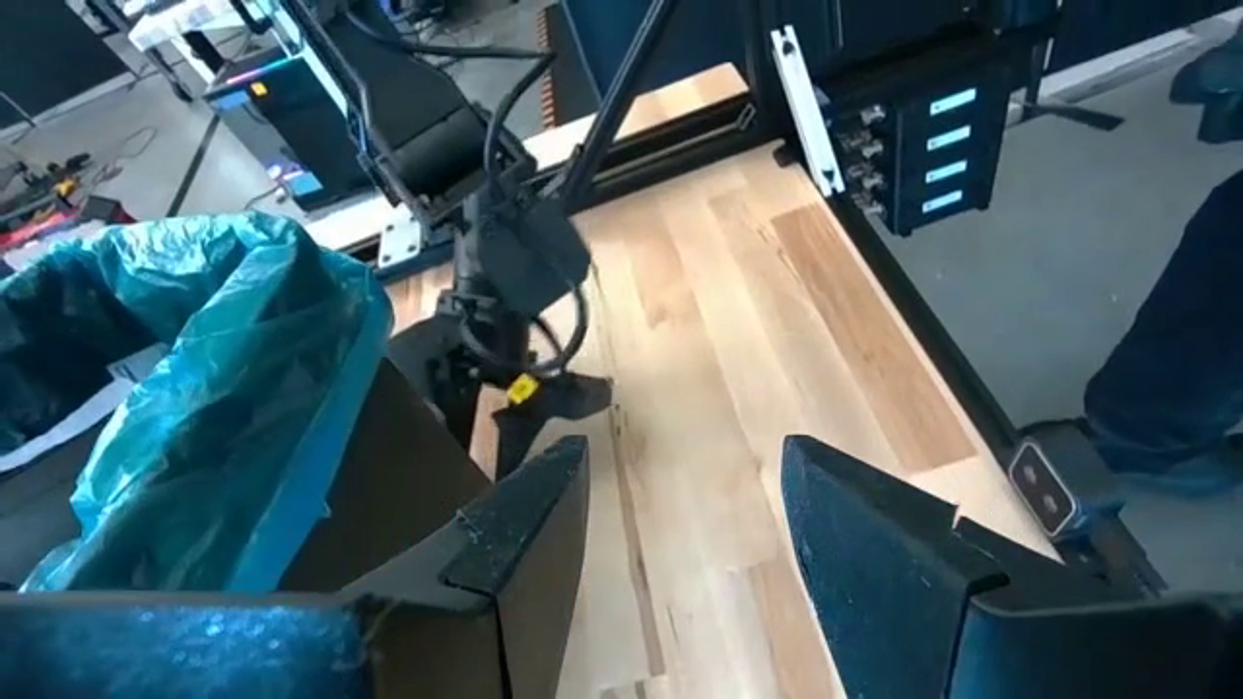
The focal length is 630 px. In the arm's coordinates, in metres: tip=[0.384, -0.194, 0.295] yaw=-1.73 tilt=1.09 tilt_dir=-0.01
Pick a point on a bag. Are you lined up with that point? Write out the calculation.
Bag: at (214, 389)
Spot straight below the gripper: below the picture
Offset right in the picture ≈ -0.149 m
Offset up in the picture ≈ 0.062 m
Picture right, in the arm's axes = (cos(yaw), sin(yaw)) = (cos(-1.73), sin(-1.73)) = (-0.159, -0.987)
Picture up, in the arm's axes = (-sin(yaw), cos(yaw)) = (0.987, -0.159)
Move = offset right × picture right + offset up × picture up = -0.149 × (-0.159, -0.987) + 0.062 × (0.987, -0.159) = (0.085, 0.137) m
Goal = tip + move = (0.384, -0.194) + (0.085, 0.137) = (0.469, -0.057) m
Distance to move = √(0.085² + 0.137²) = 0.161 m
Lined up (within 0.02 m)? 0.161 ≥ 0.02, so no
